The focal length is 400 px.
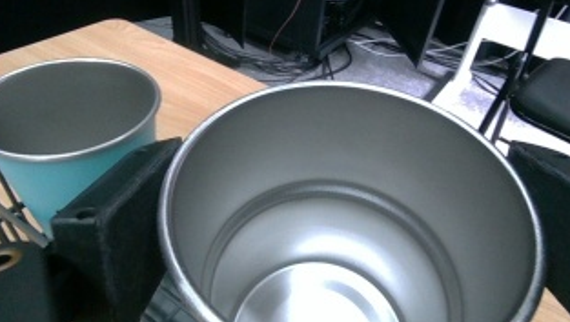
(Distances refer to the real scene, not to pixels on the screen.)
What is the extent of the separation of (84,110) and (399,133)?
206 millimetres

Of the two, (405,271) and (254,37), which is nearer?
(405,271)

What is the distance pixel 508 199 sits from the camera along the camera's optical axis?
83 millimetres

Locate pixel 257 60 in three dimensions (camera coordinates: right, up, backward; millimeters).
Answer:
(-119, 446, -1746)

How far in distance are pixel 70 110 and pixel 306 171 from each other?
0.182m

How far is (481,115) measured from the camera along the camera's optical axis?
157.2 centimetres

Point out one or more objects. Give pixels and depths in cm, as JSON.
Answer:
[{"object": "steel cup", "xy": [354, 226], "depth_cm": 12.5}]

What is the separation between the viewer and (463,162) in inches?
3.72

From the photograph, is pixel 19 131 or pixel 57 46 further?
pixel 57 46

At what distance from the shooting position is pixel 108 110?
24.5 cm

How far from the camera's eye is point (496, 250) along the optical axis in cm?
8.6

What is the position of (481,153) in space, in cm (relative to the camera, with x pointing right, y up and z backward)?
(4.5, 0.2, -8.9)

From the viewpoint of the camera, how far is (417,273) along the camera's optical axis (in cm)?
11.2

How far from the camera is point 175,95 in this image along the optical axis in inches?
18.99

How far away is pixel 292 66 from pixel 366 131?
1.683 meters

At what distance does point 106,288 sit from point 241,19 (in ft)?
4.876

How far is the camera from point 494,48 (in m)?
1.835

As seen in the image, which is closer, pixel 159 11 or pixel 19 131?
pixel 19 131
